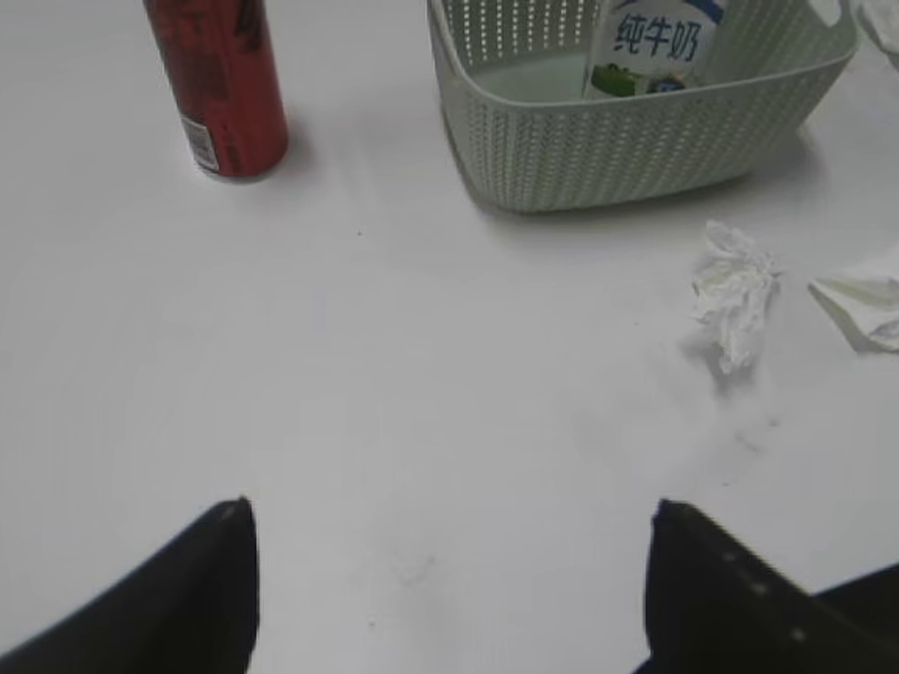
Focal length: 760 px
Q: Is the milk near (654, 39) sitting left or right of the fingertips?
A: right
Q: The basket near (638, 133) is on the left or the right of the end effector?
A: right
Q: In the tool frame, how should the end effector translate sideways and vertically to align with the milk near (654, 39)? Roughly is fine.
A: right 0.12m / up 0.09m
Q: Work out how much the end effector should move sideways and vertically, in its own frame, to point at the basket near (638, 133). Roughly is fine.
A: right 0.09m / up 0.04m
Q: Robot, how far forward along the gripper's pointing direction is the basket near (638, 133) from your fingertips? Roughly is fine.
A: ~0.29m
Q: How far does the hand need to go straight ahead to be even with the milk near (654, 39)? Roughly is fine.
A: ~0.37m
